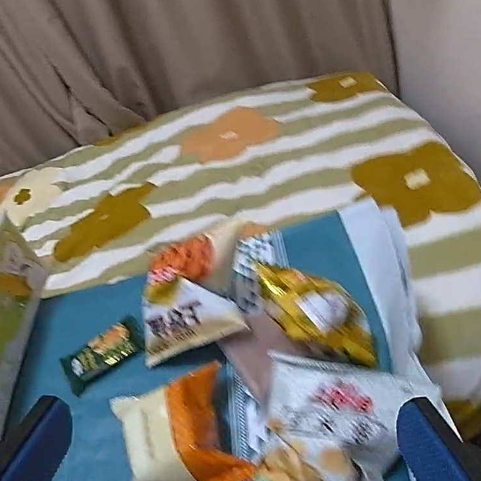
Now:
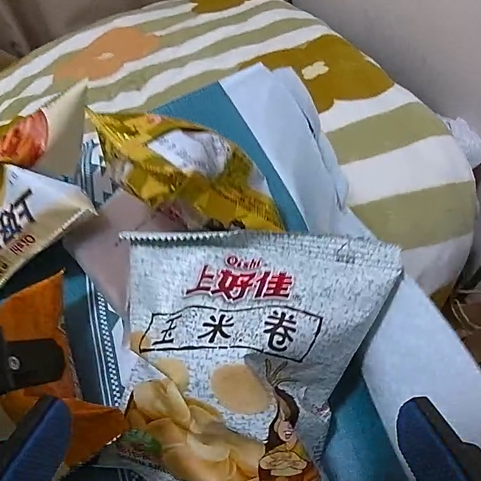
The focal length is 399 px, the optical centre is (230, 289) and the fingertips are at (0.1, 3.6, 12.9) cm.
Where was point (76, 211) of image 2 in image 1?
[232, 323]
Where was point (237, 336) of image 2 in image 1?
[337, 432]
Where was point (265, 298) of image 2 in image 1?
[356, 411]
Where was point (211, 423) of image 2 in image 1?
[314, 478]
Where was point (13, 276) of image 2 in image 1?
[174, 356]
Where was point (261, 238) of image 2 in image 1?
[359, 371]
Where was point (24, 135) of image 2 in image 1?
[195, 257]
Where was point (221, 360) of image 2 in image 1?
[326, 444]
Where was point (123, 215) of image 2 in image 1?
[266, 331]
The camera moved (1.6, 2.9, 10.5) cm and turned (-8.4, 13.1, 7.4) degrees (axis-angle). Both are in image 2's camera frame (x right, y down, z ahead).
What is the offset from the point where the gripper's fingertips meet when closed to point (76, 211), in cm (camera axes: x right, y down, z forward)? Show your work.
Match in image 1: (232, 323)
Lens distortion: too large to triangulate
Estimated depth ≈ 20.7 cm
Right of the camera ≈ -8.6 cm
Down from the camera ≈ -4.4 cm
From the fingertips = (right, down, depth) - fingertips = (-8.6, -4.4, 20.7) - (0.1, 3.6, 12.9) = (-8.7, -8.0, 7.8) cm
Between the fingers? no
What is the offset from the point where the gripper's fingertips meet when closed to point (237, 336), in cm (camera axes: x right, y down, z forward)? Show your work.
Match in image 1: (337, 432)
Lens distortion: too large to triangulate
Estimated depth ≈ 13.9 cm
Right of the camera = (x - centre x) × depth / focal length = (237 - 230) × 13.9 / 399 = 0.2 cm
Down from the camera = (y - centre y) × depth / focal length = (336 - 289) × 13.9 / 399 = 1.6 cm
From the fingertips = (right, down, depth) - fingertips = (0.2, 1.6, 13.9) - (0.1, 3.6, 12.9) = (0.1, -2.0, 1.0) cm
Between the fingers? maybe
